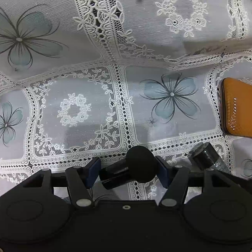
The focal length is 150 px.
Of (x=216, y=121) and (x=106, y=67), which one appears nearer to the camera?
(x=106, y=67)

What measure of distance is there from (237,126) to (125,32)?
17.0 cm

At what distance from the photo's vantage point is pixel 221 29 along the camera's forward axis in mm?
81

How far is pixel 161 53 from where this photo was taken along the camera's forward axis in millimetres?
107

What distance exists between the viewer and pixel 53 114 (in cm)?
16.9

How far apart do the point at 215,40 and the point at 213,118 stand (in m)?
0.103

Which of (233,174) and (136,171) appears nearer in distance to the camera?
(136,171)

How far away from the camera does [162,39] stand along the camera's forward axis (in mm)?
90

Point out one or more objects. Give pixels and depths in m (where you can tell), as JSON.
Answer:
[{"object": "lace tablecloth", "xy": [79, 108]}, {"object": "black tube", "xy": [122, 174], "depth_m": 0.124}, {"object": "bottle", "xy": [207, 157], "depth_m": 0.130}]

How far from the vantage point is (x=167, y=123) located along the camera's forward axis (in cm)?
16.4

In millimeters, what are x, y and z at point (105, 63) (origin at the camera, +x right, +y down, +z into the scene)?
(-20, -60, 131)

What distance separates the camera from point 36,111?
172mm

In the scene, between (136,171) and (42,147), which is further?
(42,147)

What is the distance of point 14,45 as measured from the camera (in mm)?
75

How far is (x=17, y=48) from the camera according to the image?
0.259 feet

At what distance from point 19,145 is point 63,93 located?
9.4 cm

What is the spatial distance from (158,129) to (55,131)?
0.403ft

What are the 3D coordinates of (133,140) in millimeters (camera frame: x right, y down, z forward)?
(8, 16, 159)
